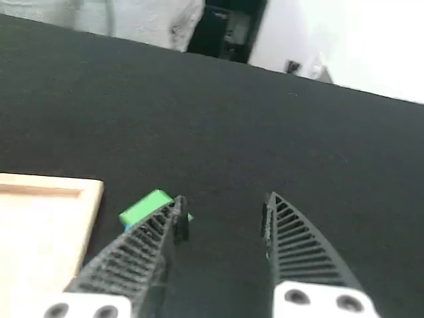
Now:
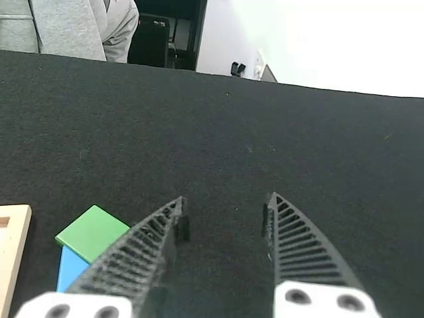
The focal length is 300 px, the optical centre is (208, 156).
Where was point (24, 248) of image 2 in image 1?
[96, 222]
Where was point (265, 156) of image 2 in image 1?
[332, 163]
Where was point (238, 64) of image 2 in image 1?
[292, 62]
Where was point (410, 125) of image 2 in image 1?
out of view
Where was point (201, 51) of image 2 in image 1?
[257, 46]
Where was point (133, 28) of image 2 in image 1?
[198, 17]
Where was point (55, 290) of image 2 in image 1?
hidden
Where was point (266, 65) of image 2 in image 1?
[324, 65]
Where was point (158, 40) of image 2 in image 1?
[216, 32]
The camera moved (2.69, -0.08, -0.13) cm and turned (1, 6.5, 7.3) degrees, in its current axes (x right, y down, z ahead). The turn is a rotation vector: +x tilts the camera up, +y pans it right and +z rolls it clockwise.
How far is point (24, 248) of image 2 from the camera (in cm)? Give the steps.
In image 1: (96, 222)
Lens distortion: small
With the camera's turn undone = (96, 222) rotated by (-1, -6.5, -7.3) degrees = (65, 248)
Shift in x = 65 - 24 = 41 px
Pixels from centre = 65 - 208 = -143 px
Depth = (focal length * move right - pixels from centre * move ahead) / shift = (300 * 2.69 - (-143) * (-0.13)) / 41 = (807 - 18.59) / 41 = 788.41 / 41 = 19.2 cm
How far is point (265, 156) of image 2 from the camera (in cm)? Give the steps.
In image 1: (332, 163)
Lens distortion: small
With the camera's turn undone = (332, 163) rotated by (-1, -6.5, -7.3) degrees = (294, 155)
Shift in x = 294 - 265 = 29 px
Pixels from centre = 294 - 208 = 86 px
Depth = (focal length * move right - pixels from centre * move ahead) / shift = (300 * 2.69 - 86 * (-0.13)) / 29 = (807 - (-11.18)) / 29 = 818.18 / 29 = 28.2 cm
